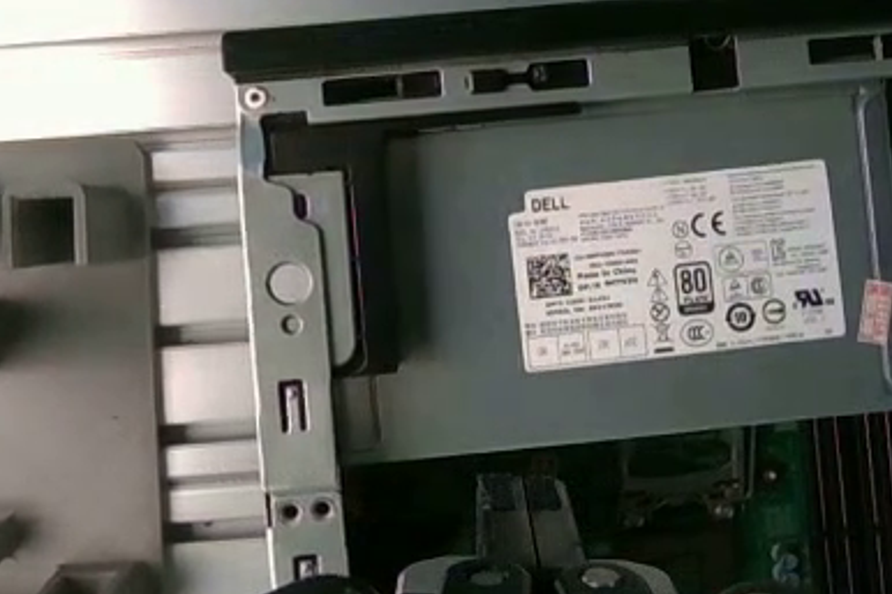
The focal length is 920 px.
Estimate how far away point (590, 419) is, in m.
0.215
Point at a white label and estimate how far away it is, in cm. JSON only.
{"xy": [696, 262], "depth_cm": 21.7}
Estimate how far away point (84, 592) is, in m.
0.350
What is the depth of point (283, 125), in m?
0.206
